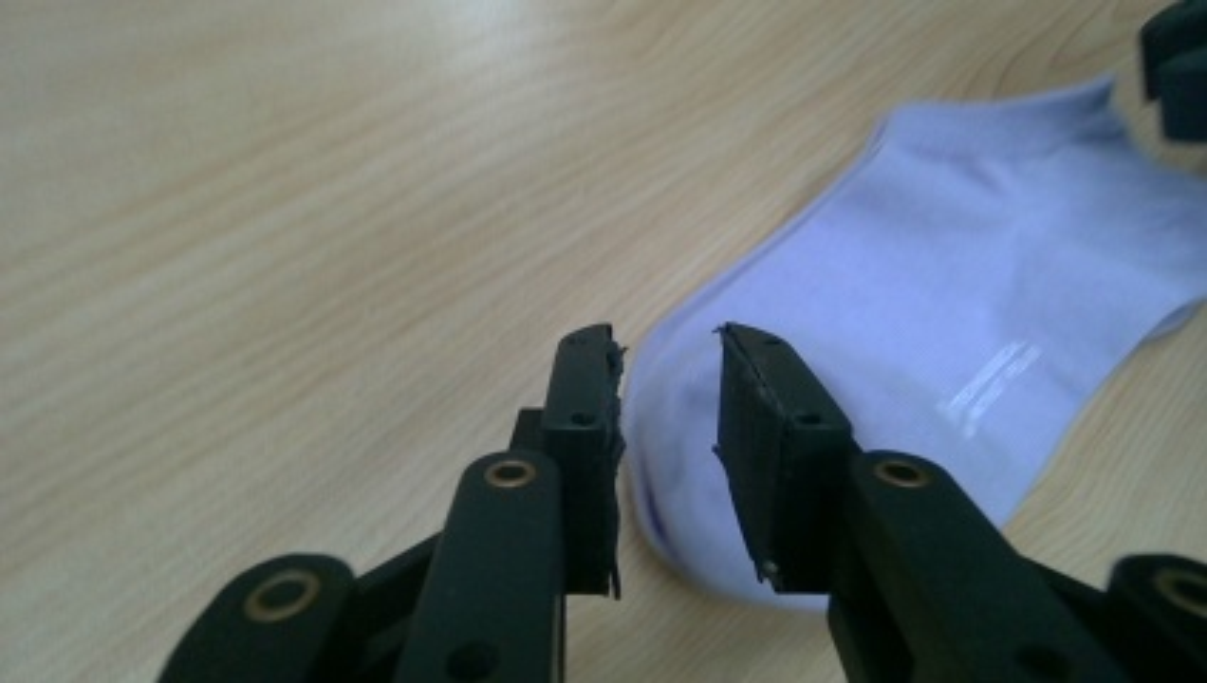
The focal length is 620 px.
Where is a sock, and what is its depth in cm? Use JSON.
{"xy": [977, 271], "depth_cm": 17.3}
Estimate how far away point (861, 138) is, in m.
0.199
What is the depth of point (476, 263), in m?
0.167
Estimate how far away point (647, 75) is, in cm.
20.6
